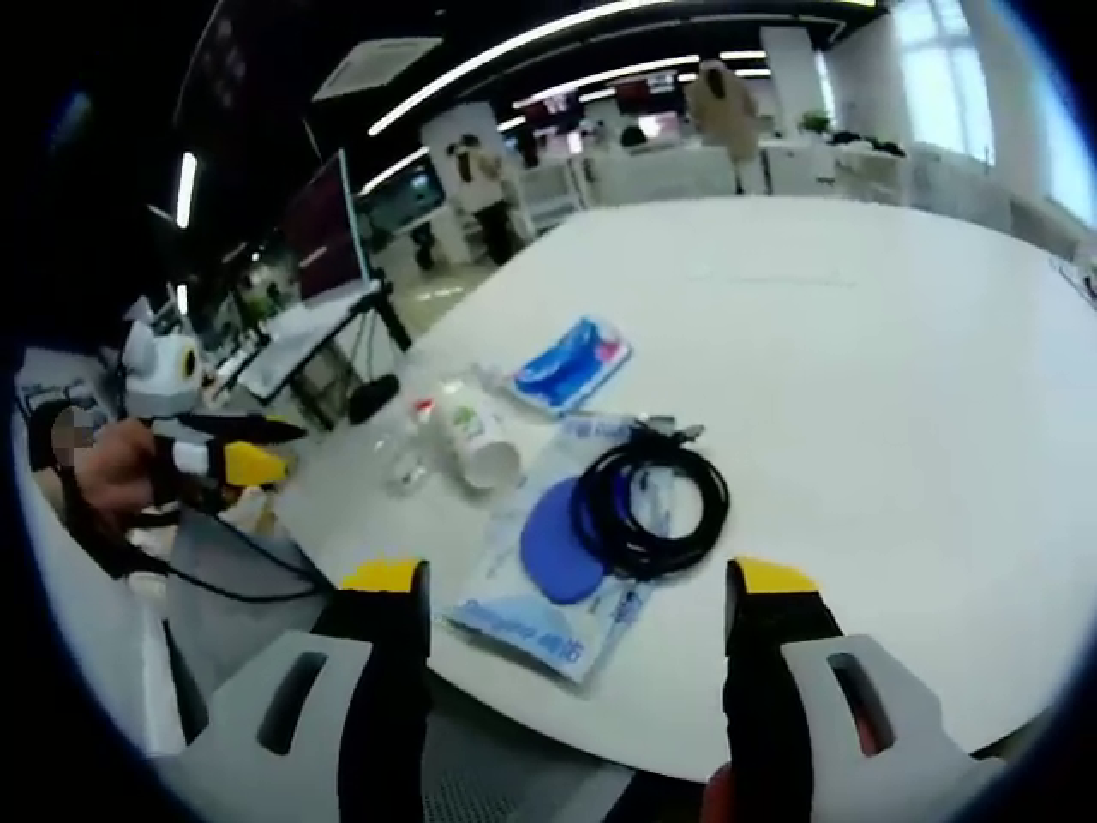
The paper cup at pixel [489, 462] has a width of 4.7 cm.
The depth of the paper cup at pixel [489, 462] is 29.9 cm.
